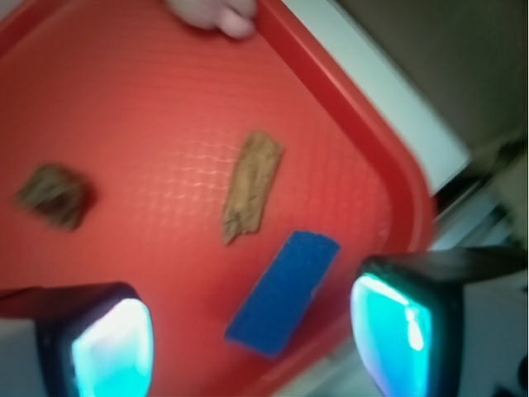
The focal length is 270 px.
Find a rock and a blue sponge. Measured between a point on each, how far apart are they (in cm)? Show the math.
Rock: pixel (54, 194), depth ≈ 13.5 cm
Blue sponge: pixel (283, 294), depth ≈ 13.9 cm
Difference across the image ≈ 12.8 cm
Depth difference = 13.9 - 13.5 = 0.4 cm
Straight-line distance = √(difference across the image² + depth difference²) = √(12.8² + 0.4²) = 12.8 cm
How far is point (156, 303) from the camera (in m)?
0.157
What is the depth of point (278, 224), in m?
0.161
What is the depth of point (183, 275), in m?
0.158
